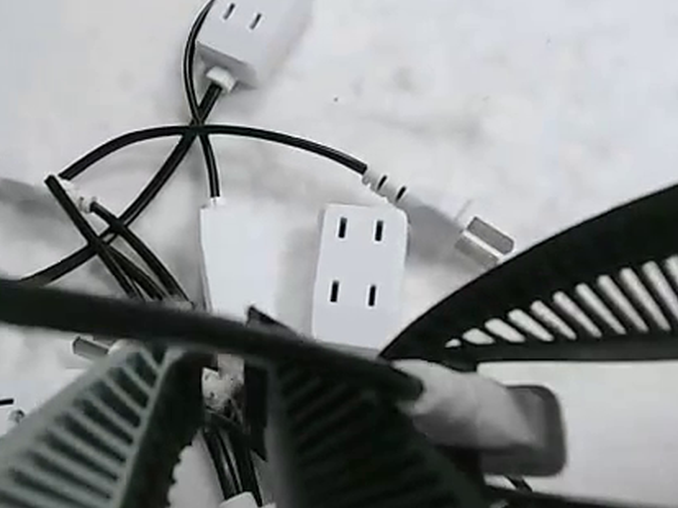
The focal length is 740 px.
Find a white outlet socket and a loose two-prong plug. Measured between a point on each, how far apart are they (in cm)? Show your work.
White outlet socket: pixel (359, 276), depth ≈ 24.9 cm
Loose two-prong plug: pixel (467, 231), depth ≈ 25.5 cm
Offset across the image ≈ 4.1 cm
Depth offset = 25.5 - 24.9 = 0.6 cm
Total distance = √(offset across the image² + depth offset²) = √(4.1² + 0.6²) = 4.1 cm
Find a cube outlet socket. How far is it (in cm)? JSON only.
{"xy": [251, 17], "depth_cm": 28.3}
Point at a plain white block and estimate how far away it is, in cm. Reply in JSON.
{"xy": [241, 254], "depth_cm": 25.7}
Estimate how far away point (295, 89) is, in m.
0.290
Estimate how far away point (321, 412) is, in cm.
10.4
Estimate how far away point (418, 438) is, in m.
0.097
